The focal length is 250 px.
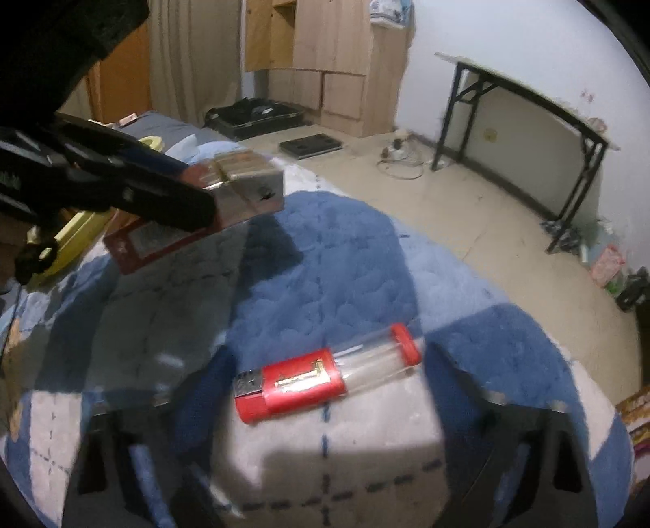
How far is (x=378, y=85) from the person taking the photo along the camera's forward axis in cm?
138.4

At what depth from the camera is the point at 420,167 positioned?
51.09 inches

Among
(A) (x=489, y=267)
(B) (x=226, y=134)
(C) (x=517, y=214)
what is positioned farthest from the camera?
(B) (x=226, y=134)

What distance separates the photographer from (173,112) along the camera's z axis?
51.72 inches

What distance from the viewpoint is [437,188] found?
1.148 metres

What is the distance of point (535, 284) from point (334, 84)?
1.772m

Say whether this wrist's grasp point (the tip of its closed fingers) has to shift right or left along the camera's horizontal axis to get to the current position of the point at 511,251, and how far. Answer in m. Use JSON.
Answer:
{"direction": "right", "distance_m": 0.802}

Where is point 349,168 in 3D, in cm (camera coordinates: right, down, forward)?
(8.9, -54.8, 121.3)

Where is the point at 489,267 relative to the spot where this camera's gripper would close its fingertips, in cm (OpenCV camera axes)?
(61.3, -6.5, 70.9)

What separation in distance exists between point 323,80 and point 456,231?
1.500 metres

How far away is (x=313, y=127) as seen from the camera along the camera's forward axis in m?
1.704

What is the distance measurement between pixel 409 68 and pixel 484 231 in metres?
1.420

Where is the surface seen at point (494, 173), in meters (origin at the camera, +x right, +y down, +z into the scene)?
(1.117, -0.696, 1.350)

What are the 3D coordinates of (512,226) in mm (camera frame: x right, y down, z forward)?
(940, -252, 1038)

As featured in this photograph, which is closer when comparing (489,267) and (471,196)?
(489,267)

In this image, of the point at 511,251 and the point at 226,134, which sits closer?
the point at 511,251

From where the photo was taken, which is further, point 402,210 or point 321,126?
point 321,126

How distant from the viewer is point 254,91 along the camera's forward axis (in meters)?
1.887

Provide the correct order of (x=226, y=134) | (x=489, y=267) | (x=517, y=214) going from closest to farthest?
(x=489, y=267), (x=517, y=214), (x=226, y=134)

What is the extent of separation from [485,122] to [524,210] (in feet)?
2.082

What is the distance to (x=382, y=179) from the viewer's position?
3.778ft

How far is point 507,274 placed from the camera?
0.818 m

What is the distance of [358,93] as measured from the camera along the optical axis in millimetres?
1382

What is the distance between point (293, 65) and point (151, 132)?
1.846 m

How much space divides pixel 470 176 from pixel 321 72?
131.2 cm

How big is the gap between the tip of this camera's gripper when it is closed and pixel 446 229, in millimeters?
951
